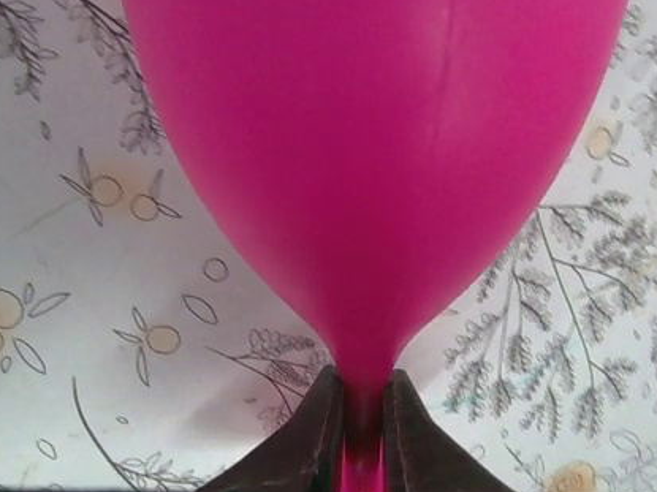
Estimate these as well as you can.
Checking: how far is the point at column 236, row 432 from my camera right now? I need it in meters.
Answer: 0.173
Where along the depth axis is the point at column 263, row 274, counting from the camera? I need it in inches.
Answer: 4.7
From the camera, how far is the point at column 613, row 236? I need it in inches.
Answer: 7.6
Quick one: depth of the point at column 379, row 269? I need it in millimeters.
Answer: 108
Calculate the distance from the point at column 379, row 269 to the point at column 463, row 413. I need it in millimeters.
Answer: 110
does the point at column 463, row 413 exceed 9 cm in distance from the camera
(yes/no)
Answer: yes
